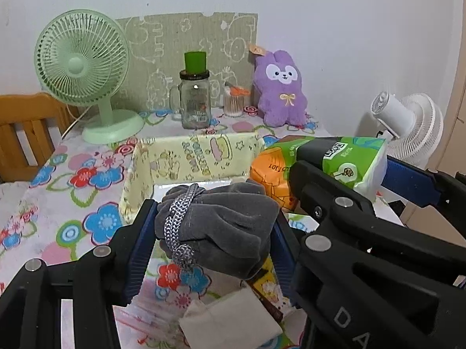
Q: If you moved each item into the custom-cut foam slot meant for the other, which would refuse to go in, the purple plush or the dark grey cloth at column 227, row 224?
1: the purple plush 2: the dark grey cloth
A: 1
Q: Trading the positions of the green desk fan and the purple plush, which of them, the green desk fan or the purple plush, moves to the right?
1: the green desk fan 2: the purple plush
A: 1
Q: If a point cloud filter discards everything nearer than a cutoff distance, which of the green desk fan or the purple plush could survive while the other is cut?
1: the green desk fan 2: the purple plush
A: 2
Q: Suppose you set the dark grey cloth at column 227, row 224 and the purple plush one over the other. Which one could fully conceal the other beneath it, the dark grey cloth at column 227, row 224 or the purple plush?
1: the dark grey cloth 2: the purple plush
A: 2
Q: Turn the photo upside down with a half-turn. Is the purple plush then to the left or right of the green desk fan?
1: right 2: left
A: 2
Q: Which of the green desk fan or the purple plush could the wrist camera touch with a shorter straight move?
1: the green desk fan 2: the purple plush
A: 1
